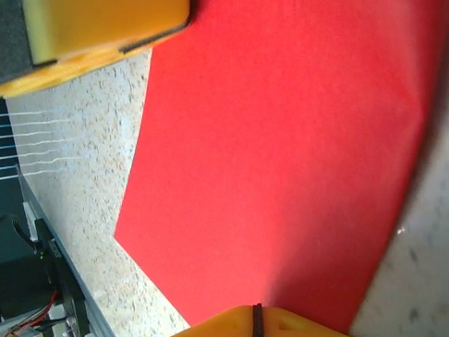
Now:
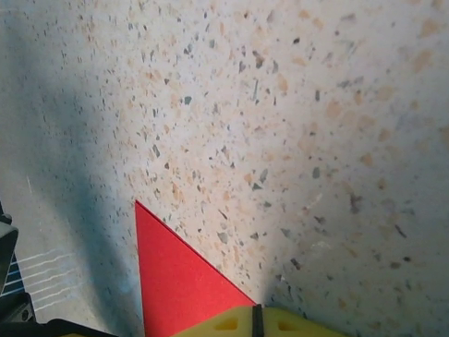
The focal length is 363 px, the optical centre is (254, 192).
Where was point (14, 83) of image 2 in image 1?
out of view
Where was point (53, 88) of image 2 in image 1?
out of view
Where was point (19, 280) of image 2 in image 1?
[9, 127]
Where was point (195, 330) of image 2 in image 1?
on the gripper
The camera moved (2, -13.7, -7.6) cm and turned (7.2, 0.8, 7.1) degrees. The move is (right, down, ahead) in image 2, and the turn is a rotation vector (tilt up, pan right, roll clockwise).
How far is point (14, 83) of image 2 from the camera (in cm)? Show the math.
In image 1: out of view, so can't triangulate
Depth by eye ≈ 27.9 cm
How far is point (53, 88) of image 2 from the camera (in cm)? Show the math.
In image 1: out of view, so can't triangulate
Depth by eye ≈ 19.9 cm
